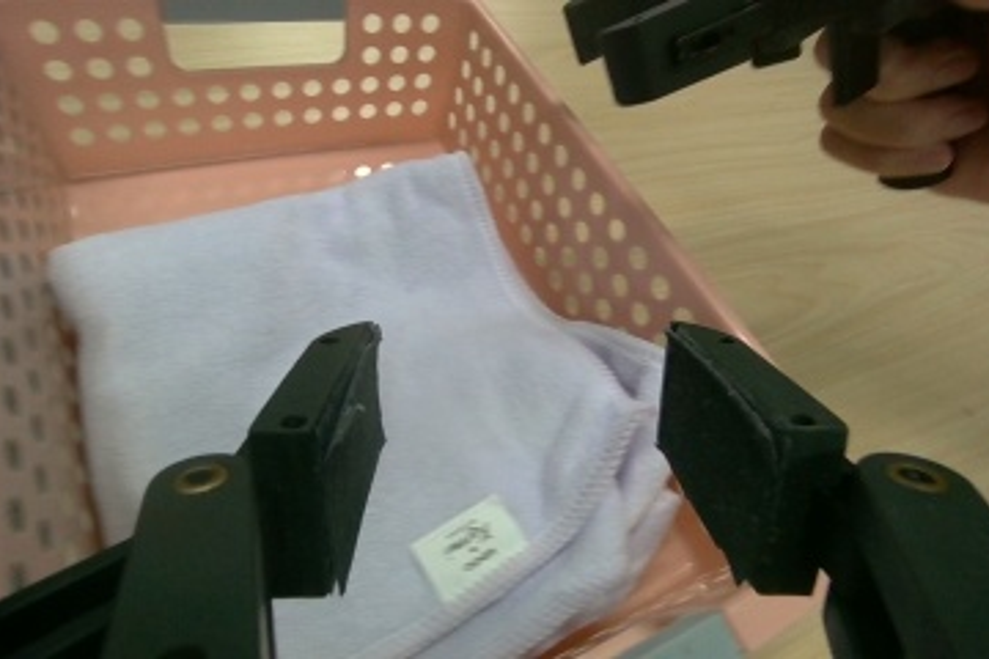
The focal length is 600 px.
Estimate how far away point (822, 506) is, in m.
0.07
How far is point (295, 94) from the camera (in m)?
0.30
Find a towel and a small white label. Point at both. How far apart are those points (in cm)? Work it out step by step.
Towel: pixel (523, 473), depth: about 21.3 cm
Small white label: pixel (462, 553), depth: about 19.7 cm
Difference in the image plane: about 3.1 cm
Depth difference = 21.3 - 19.7 = 1.6 cm
Distance = sqrt(difference in the image plane^2 + depth difference^2) = sqrt(3.1^2 + 1.6^2) = 3.5 cm
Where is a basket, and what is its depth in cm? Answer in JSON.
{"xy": [105, 135], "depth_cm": 27.2}
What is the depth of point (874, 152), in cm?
23.0
